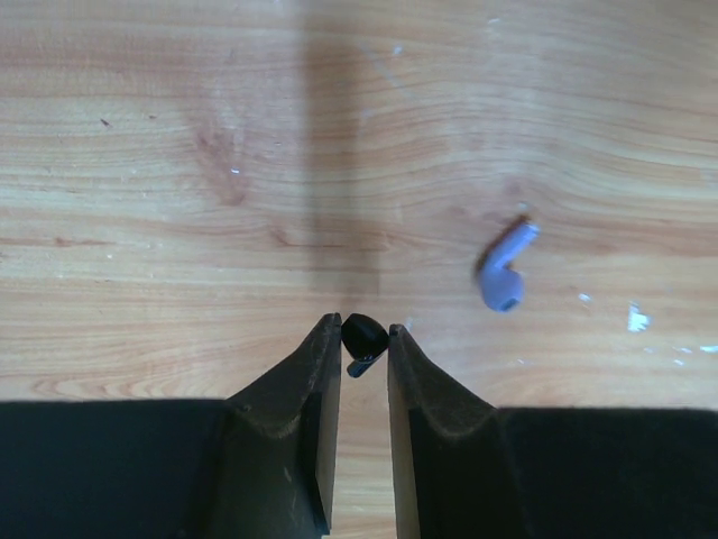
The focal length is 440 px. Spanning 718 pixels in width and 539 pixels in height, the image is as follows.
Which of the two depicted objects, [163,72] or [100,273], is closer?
[163,72]

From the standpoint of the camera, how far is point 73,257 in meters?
0.155

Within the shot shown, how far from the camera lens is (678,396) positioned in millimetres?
205

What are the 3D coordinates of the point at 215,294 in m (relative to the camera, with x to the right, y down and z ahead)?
(-0.057, 0.008, 0.166)

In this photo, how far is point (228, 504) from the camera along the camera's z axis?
39 millimetres

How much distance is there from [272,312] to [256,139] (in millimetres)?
69

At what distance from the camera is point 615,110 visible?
0.409ft

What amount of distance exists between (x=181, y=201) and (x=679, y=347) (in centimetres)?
20.5

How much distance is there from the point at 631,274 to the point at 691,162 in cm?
4.4

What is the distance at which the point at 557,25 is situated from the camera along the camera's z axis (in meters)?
0.112

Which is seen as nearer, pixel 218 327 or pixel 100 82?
pixel 100 82

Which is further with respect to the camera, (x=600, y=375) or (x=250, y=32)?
(x=600, y=375)

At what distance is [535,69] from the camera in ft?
0.387

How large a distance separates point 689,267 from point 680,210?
2.7cm

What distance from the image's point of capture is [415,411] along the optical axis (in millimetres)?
72

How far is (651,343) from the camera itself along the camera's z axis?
183 mm

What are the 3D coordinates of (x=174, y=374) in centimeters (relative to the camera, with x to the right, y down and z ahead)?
(-8.5, 4.5, 19.4)
